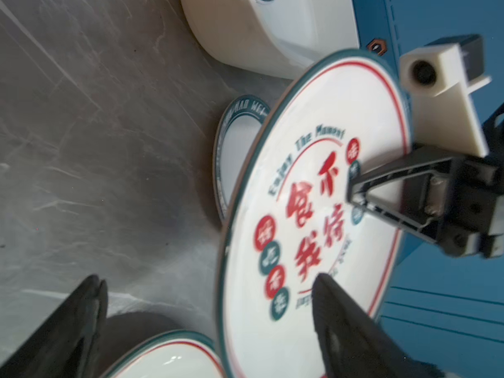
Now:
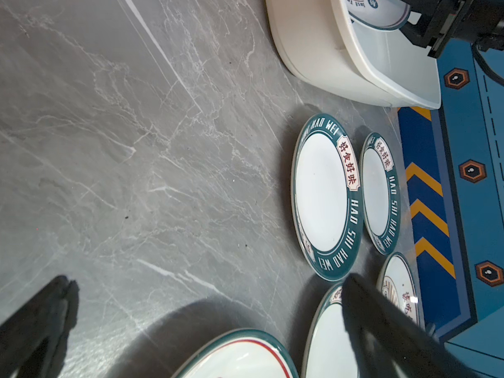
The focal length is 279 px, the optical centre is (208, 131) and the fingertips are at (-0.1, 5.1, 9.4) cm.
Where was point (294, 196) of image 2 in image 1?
[216, 183]
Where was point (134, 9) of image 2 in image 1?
out of view
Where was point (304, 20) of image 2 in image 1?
[217, 3]
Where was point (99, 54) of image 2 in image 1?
out of view
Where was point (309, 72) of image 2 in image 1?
[226, 53]
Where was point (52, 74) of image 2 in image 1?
out of view
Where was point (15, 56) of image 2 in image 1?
out of view
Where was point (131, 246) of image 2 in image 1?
[12, 278]
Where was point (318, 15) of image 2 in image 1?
out of view
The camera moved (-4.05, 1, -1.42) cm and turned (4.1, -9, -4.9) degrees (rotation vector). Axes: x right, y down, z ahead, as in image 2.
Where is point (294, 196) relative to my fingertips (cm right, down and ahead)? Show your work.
Match in image 1: (216, 183)
Lens distortion: small
Corrected for the turn = (216, 183) rotated by (-4.1, 9, 4.9) degrees = (255, 207)
Disparity in x = 255 - 294 = -39 px
Pixels from centre = 255 - 208 = 47 px
Depth = (focal length · move right - pixels from centre · move ahead) / disparity = (279 · (-4.05) - 47 · (-1.42)) / (-39) = (-1129.95 - (-66.74)) / (-39) = -1063.21 / (-39) = 27.3 cm
Right of the camera ≈ 8.3 cm
Down from the camera ≈ 5.9 cm
From the fingertips = (right, down, depth) - fingertips = (8.3, 5.9, 27.3) - (-0.1, 5.1, 9.4) = (8.4, 0.8, 17.9) cm
Would the fingertips close on that exact spot? no
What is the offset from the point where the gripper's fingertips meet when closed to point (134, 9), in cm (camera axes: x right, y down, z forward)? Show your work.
Match in image 1: out of view, so can't triangulate
Estimated depth ≈ 20.2 cm
Right of the camera ≈ -5.4 cm
Down from the camera ≈ -8.2 cm
From the fingertips = (right, down, depth) - fingertips = (-5.4, -8.2, 20.2) - (-0.1, 5.1, 9.4) = (-5.3, -13.3, 10.8) cm
Would the fingertips close on that exact spot? no
